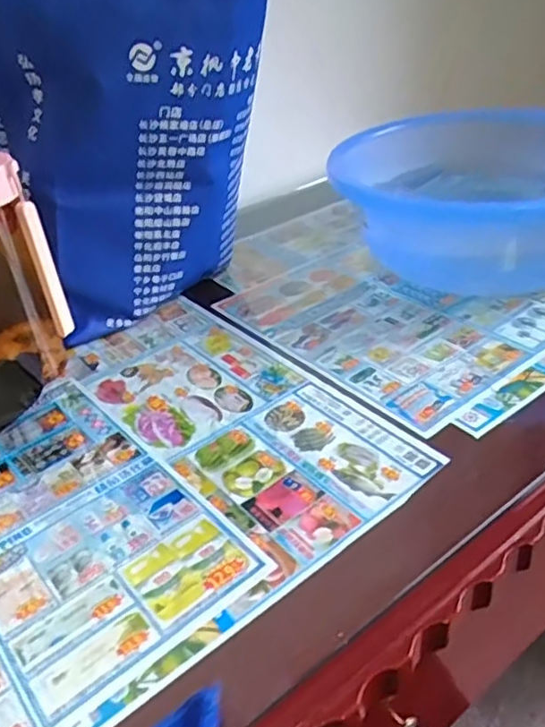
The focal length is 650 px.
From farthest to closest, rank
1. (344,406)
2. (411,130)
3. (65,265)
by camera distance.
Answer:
1. (411,130)
2. (65,265)
3. (344,406)

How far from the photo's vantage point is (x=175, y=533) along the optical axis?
43.4 centimetres

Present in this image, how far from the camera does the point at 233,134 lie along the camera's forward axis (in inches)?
23.47

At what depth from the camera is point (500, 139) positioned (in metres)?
0.756

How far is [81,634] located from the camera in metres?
0.379

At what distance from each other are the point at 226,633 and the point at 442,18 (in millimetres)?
887

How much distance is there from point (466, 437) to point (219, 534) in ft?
0.630

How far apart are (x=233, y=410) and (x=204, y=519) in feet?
0.376

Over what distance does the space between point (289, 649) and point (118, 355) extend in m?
0.347

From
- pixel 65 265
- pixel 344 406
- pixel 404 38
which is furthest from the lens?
pixel 404 38

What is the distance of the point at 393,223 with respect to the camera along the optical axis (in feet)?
1.977

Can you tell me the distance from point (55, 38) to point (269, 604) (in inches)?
17.40

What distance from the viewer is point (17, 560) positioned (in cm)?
43.0

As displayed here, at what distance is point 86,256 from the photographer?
0.600 m

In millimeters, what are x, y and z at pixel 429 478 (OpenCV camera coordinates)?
(108, 79, 449)

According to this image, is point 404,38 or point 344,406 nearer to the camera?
point 344,406

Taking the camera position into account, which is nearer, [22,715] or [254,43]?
[22,715]

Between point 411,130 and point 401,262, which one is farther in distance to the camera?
point 411,130

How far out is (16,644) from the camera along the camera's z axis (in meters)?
0.380

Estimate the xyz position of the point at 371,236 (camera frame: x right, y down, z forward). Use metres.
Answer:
(0.103, -0.132, 0.665)

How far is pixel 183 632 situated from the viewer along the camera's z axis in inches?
14.72

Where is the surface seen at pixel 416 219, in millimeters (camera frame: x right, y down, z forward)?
(130, -129, 574)

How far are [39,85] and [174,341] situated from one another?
25.0 cm
